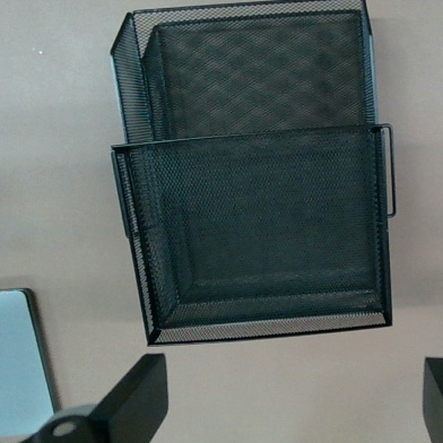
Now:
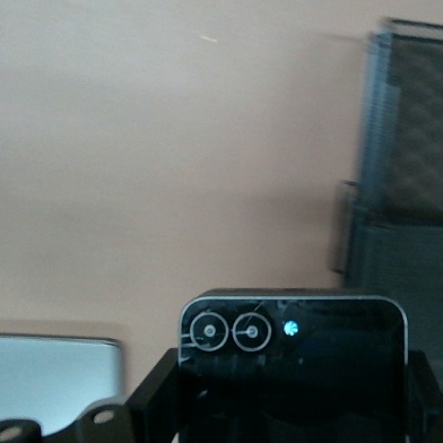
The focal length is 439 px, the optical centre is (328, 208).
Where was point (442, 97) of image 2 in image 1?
[220, 61]
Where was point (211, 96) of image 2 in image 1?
[51, 94]
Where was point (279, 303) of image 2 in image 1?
moved
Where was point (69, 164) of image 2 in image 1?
out of view
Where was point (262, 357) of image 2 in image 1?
moved
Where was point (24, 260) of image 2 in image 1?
out of view
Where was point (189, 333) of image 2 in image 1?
moved
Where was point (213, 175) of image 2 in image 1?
[66, 152]
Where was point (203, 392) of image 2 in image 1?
moved
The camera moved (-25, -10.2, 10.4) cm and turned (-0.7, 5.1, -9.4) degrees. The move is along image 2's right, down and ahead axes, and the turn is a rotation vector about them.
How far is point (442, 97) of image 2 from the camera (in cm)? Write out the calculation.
In image 1: (220, 61)
Lens distortion: small
Corrected for the turn = (220, 61) rotated by (0.7, -5.1, 9.4) degrees = (204, 32)
Parallax in x = 204 - 442 = -238 px
Pixels from centre = 204 - 328 = -124 px
Depth = (focal length × move right - pixels from centre × move ahead) / parallax = (439 × (-25) - (-124) × 10.4) / (-238) = (-10975 - (-1289.6)) / (-238) = -9685.4 / (-238) = 40.7 cm
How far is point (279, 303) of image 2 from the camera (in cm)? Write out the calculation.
In image 1: it moved, so can't triangulate
Estimated depth ≈ 13.5 cm
